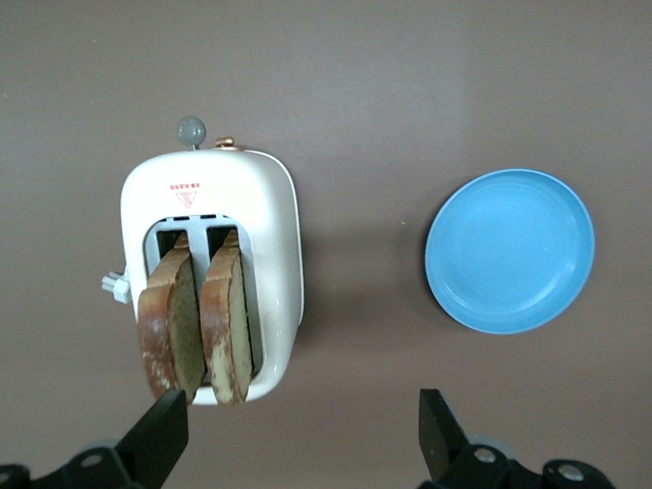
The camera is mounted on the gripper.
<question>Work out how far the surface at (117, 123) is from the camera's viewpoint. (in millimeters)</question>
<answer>Maybe 452 millimeters.</answer>
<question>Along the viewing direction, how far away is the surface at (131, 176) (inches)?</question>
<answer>Looks like 12.2 inches.</answer>
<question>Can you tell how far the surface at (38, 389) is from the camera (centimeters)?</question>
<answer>52.1 centimeters, roughly.</answer>
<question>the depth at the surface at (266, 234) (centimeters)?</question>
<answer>Somewhere near 32.2 centimeters.</answer>
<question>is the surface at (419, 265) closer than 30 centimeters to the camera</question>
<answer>no</answer>
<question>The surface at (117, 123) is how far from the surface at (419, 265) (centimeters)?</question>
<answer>The distance is about 39.3 centimeters.</answer>
